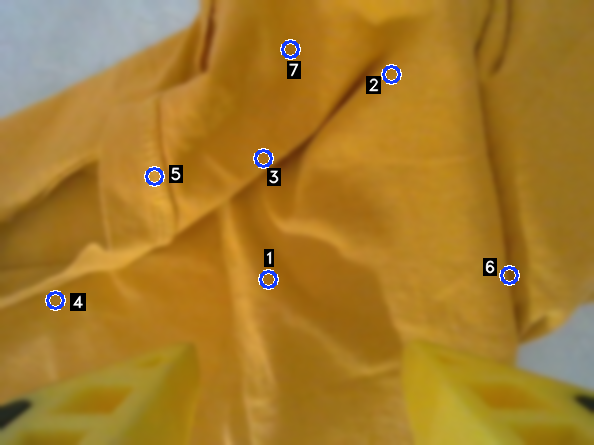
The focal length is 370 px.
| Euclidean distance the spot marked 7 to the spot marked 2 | 3.8 centimetres |
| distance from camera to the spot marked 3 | 14.5 centimetres |
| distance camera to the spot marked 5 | 13.3 centimetres |
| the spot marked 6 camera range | 13.1 centimetres |
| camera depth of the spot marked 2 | 13.3 centimetres |
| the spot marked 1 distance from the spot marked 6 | 9.3 centimetres |
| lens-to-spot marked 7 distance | 13.1 centimetres |
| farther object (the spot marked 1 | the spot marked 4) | the spot marked 4 |
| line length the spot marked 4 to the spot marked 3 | 14.6 centimetres |
